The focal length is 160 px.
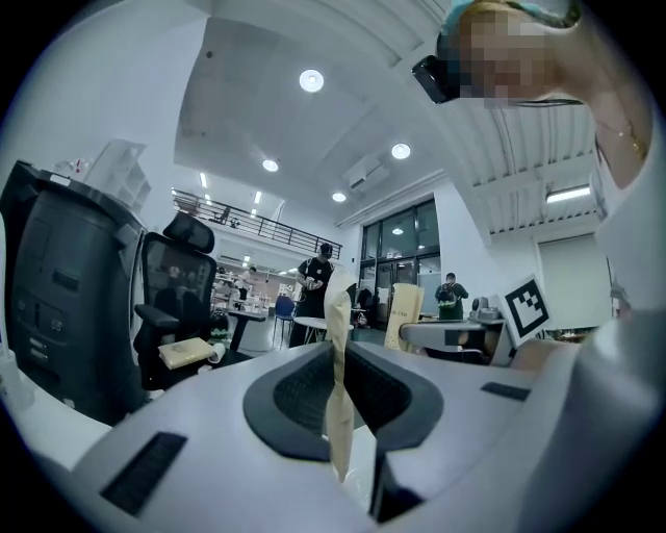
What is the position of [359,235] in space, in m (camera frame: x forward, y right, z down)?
(6.363, 1.041, -1.214)

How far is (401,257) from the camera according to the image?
4.909m

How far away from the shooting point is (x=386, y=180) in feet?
16.570

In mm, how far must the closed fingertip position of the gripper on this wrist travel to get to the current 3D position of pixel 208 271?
1125

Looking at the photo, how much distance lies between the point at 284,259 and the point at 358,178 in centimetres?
384.9

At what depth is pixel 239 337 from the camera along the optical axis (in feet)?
2.703

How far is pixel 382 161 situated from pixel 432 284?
4.107 metres

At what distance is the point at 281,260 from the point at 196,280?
5147 mm

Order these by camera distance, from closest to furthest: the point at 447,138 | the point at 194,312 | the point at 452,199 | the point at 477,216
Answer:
1. the point at 194,312
2. the point at 447,138
3. the point at 477,216
4. the point at 452,199

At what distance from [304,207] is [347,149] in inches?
122.61

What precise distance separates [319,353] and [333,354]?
1.4 centimetres

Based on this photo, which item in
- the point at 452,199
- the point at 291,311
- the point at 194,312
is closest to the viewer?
the point at 194,312

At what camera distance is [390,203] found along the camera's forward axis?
5.277m

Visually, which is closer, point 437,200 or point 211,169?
point 437,200

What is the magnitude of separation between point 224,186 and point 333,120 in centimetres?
473.5

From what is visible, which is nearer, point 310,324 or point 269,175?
point 310,324

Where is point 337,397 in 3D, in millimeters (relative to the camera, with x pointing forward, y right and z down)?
(95, 3, 96)

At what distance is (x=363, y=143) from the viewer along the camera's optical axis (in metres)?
4.009

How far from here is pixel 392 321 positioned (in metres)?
0.210

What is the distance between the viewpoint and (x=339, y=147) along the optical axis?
13.976 ft

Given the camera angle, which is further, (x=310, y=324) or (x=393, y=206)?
(x=393, y=206)

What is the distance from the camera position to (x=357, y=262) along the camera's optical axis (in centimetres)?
613.3

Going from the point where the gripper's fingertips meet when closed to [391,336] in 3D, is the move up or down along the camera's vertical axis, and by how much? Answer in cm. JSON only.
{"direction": "down", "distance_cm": 4.9}

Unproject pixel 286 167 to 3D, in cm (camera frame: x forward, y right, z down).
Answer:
(498.8, -169.7, -351.8)

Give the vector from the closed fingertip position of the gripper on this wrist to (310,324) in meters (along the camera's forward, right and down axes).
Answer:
(0.980, -0.178, 0.373)

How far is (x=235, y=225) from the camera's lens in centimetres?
509.5

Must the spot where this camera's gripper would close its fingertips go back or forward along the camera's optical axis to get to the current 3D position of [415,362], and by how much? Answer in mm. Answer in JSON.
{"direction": "back", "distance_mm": 40}
